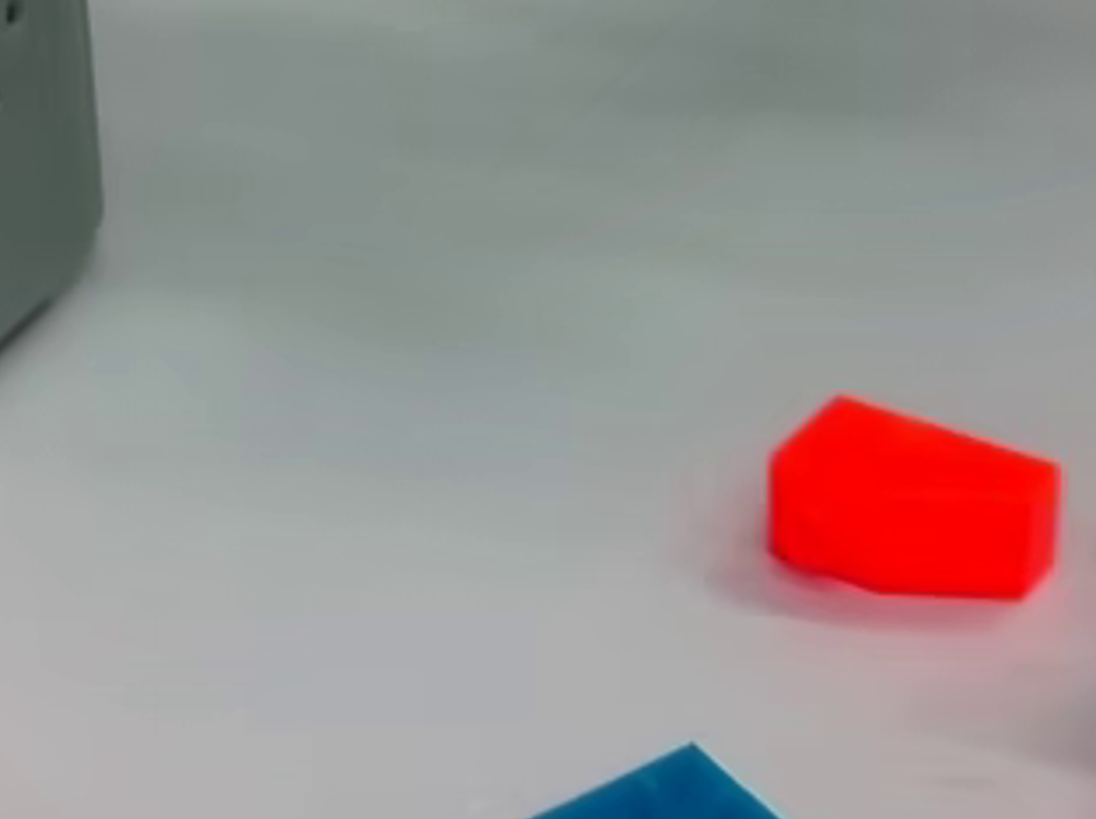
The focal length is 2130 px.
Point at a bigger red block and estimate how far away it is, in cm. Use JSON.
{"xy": [908, 505], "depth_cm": 27.7}
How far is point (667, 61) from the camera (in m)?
0.456
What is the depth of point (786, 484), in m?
0.283
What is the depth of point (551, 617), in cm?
28.2
